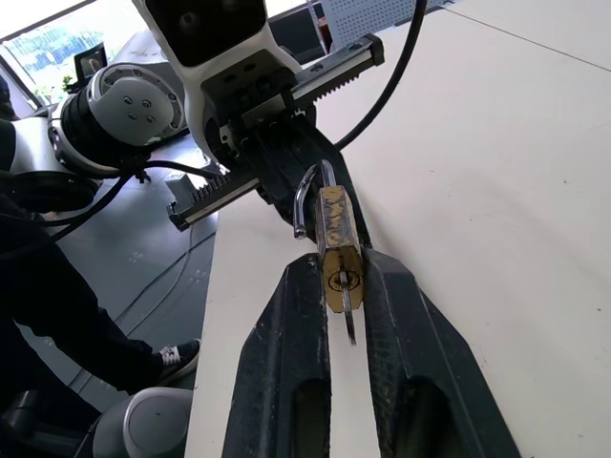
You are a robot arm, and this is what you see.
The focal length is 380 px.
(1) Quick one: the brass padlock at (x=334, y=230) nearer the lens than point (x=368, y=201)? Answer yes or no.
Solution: yes
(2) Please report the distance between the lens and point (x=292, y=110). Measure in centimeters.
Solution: Looks like 16.0 centimeters.
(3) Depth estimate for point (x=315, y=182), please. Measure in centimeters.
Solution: 13.4 centimeters.
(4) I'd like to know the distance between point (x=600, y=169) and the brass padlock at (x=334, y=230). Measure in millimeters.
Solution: approx 245 millimeters
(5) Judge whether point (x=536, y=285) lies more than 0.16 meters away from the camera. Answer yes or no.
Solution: yes
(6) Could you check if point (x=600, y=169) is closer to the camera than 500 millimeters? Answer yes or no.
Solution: yes
